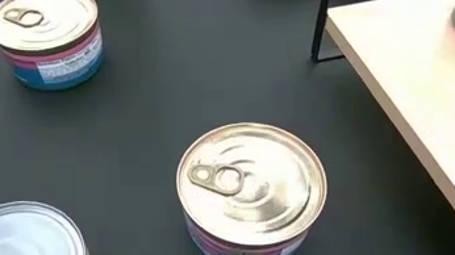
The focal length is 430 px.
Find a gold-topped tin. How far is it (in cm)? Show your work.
Pixel: (251, 184)
Opposite edges: (176, 188), (327, 194)
Size in the image = sqrt((327 - 176)**2 + (194 - 188)**2) = 151 px
True size ~ 8.5 cm
Distance from the camera = focal length * true size / size in the image = 430 * 8.5 / 151 = 24.2 cm
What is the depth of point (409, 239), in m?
0.271
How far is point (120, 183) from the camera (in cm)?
29.8
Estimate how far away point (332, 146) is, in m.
0.315
